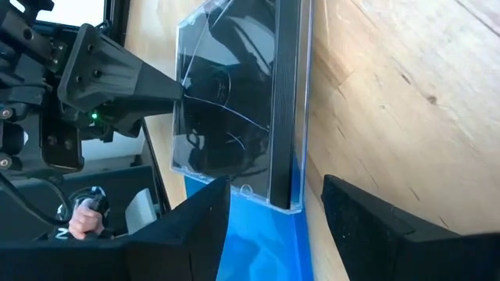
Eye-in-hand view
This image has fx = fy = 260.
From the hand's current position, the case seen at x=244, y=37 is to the left.
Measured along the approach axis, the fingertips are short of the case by 0.06 meters.
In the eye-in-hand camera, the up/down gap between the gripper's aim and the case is 0.06 meters up.
